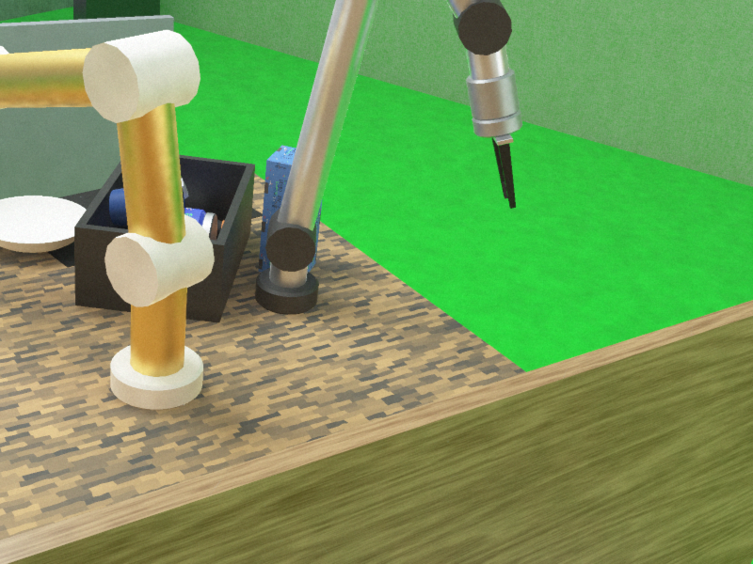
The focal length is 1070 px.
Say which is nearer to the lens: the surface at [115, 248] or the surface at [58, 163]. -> surface at [115, 248]
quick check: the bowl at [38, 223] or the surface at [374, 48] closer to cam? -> bowl at [38, 223]
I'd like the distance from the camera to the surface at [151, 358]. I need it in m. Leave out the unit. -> 1.27
